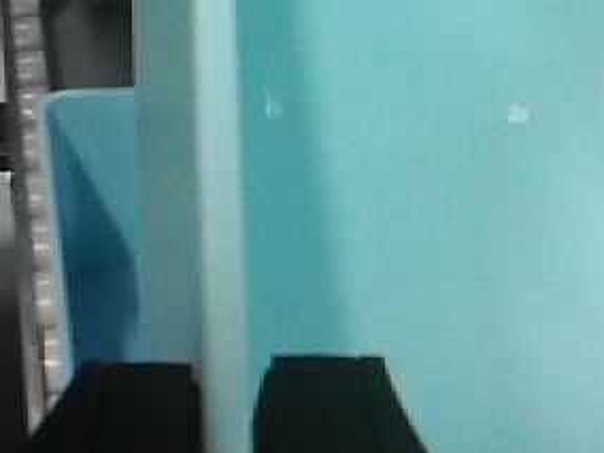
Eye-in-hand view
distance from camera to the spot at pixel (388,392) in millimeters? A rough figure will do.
103
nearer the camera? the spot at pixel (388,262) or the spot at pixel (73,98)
spot at pixel (388,262)
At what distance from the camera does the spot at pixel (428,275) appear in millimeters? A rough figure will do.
217
